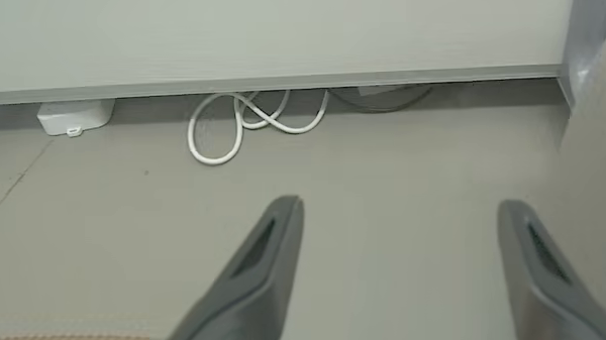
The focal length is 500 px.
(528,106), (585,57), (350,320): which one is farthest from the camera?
(528,106)

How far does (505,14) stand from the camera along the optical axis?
0.56 m

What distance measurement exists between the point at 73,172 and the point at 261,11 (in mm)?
345

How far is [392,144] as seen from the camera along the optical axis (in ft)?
2.16

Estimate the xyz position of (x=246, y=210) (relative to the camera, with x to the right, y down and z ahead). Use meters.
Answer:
(-0.066, 0.049, 0.624)

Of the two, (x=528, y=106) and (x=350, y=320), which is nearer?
(x=350, y=320)

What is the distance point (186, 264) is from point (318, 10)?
1.081 feet

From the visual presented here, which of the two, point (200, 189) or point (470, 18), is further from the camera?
point (200, 189)

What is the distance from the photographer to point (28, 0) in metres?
0.66

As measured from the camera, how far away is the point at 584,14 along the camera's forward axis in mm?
535

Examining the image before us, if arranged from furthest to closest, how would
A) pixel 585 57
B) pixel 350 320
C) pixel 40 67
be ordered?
pixel 40 67, pixel 585 57, pixel 350 320

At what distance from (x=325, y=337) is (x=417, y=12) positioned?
38.1 centimetres

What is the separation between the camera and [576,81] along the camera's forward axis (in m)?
0.56

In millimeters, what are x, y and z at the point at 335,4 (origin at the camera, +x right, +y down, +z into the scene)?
(39, -194, 590)

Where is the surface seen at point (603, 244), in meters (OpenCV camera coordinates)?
(0.161, 0.040, 0.240)

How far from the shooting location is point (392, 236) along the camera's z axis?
0.55m

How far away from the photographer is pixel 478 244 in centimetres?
51.5

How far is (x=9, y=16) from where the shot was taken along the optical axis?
0.68 meters

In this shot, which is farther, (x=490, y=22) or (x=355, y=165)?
(x=355, y=165)

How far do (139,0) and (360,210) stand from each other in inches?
14.05

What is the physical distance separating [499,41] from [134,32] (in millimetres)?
451

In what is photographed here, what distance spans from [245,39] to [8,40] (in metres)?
0.31

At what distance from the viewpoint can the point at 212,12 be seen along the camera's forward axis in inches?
24.70
